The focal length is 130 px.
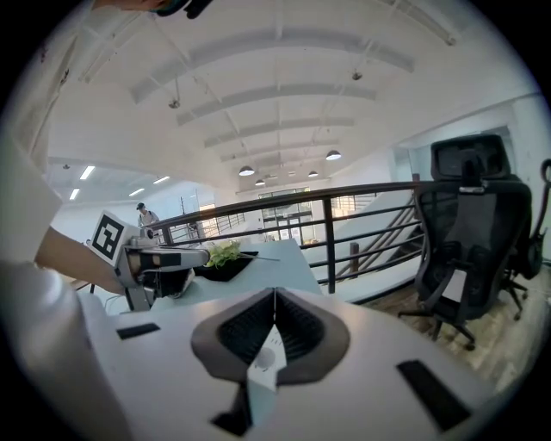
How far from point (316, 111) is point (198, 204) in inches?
235.04

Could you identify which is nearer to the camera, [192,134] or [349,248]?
[349,248]

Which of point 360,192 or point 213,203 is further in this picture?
point 213,203

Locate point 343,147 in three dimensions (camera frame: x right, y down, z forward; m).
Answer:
(2.965, -3.286, 4.971)

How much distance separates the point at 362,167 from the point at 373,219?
306.3 centimetres

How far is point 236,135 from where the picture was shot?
3.876m

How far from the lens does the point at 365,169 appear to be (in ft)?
13.391

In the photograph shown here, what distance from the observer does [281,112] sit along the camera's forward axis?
3.311m

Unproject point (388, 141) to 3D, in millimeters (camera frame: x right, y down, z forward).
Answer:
(3146, -2257, 2655)

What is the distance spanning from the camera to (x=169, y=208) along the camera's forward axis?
536.0 cm

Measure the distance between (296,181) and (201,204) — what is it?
512.4cm

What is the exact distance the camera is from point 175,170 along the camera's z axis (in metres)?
3.058

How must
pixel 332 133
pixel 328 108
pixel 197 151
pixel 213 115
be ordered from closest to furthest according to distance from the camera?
1. pixel 213 115
2. pixel 328 108
3. pixel 197 151
4. pixel 332 133

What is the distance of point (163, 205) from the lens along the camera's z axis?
5320 millimetres

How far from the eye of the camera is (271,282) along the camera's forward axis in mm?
356

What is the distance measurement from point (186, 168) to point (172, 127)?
130.9 cm

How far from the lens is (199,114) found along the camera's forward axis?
2.503 metres
